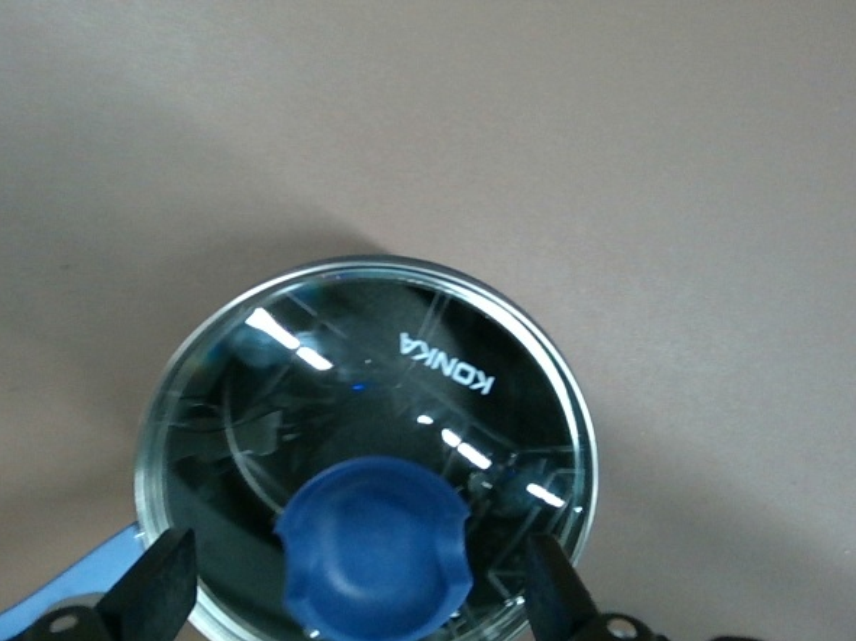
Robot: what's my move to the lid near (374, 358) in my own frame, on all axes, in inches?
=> Right 0.1 in; up 2.2 in; forward 1.7 in.
